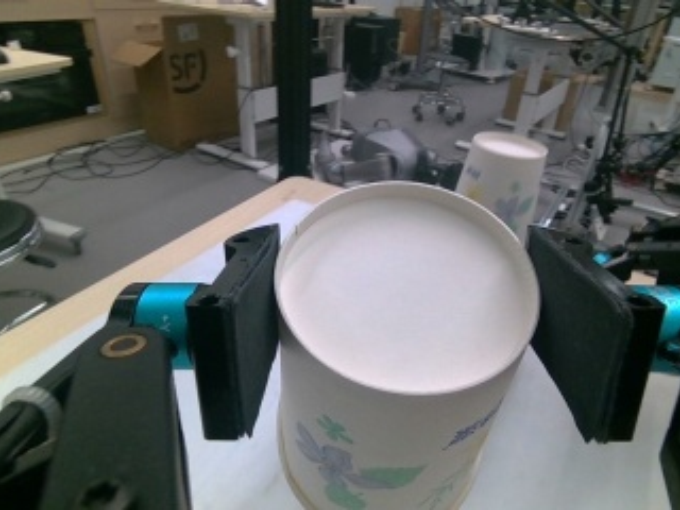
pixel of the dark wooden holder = not in view
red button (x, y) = red button not found
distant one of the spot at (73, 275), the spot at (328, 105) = the spot at (328, 105)
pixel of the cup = (400, 351)
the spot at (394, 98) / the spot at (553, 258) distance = 3.81 m
